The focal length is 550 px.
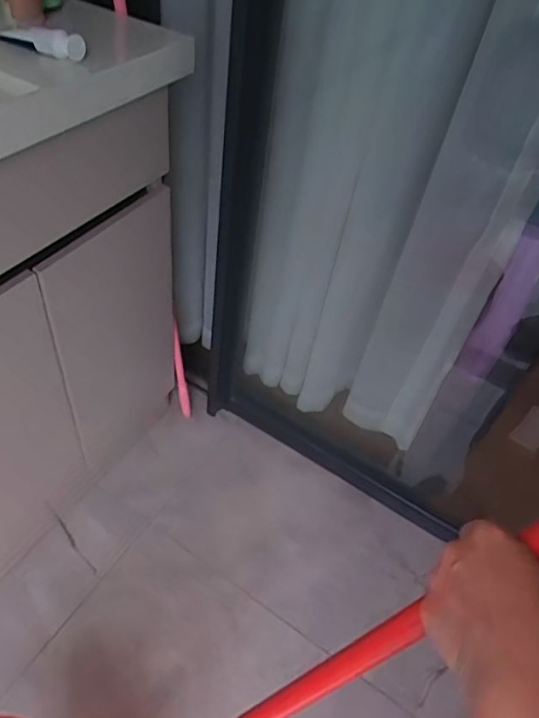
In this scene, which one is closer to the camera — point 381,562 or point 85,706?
point 85,706

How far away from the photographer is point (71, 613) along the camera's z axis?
3.533 ft

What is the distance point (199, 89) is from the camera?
1.039 metres

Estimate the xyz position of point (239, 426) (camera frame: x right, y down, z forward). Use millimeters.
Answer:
(-78, 174, 1414)

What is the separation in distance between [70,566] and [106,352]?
1.541 feet

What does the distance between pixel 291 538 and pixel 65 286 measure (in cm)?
74.8

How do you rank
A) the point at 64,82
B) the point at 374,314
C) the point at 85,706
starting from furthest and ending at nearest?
1. the point at 374,314
2. the point at 85,706
3. the point at 64,82

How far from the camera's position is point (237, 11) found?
76.0cm

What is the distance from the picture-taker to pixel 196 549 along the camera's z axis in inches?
47.55

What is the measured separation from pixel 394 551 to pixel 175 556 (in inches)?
19.00

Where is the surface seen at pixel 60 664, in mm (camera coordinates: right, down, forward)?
(-385, 564, 1012)

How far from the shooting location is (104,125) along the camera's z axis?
0.817 meters

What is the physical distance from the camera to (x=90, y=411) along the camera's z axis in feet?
4.158

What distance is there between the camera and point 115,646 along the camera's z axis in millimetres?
1042

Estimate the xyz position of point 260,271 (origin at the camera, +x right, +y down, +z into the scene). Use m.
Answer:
(-0.023, -0.213, 1.321)

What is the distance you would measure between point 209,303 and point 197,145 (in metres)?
0.403

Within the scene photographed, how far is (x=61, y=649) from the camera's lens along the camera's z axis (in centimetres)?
102.4

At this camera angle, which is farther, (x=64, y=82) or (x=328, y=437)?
(x=328, y=437)

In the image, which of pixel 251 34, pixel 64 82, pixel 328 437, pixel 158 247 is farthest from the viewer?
pixel 328 437

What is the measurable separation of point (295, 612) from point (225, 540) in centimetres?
20.9

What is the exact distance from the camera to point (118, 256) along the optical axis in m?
1.181

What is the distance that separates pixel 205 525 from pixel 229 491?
98 millimetres

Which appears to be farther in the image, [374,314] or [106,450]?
[374,314]
